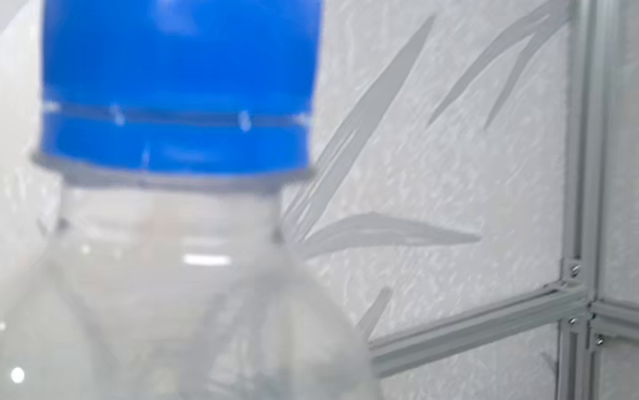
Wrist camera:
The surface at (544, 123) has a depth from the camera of seventy-six centimetres.
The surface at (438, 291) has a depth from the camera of seventy centimetres.
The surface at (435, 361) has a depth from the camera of seventy centimetres.
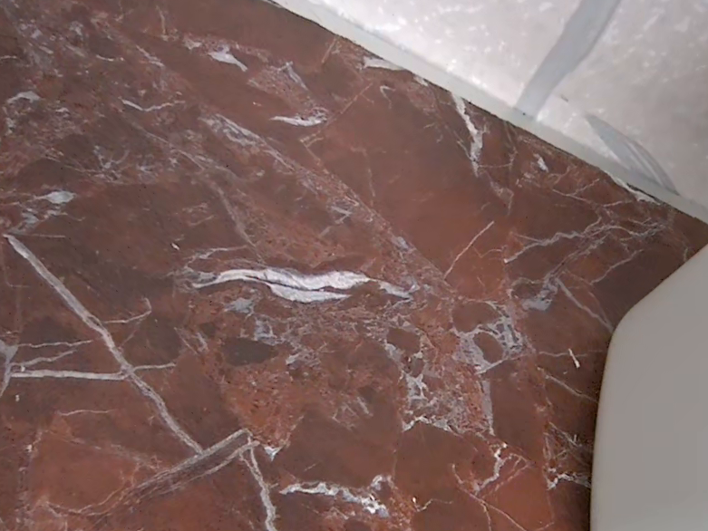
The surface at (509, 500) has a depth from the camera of thirty-two centimetres.
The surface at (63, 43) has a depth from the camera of thirty-eight centimetres.
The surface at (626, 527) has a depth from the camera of twenty-eight centimetres.
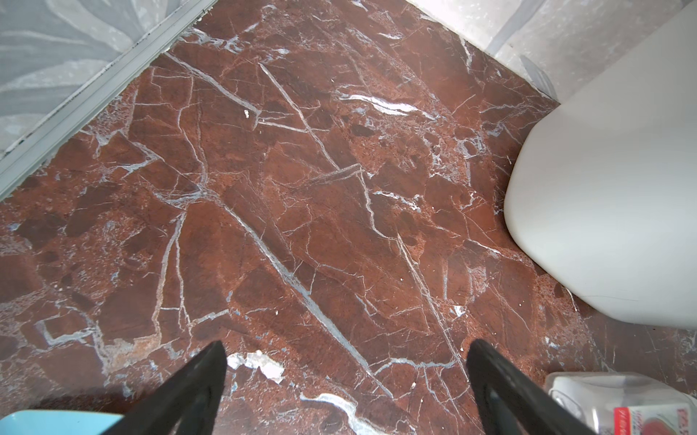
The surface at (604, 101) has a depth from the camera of twenty-two centimetres.
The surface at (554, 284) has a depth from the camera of twenty-eight centimetres.
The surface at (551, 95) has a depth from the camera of thirty-nine centimetres.
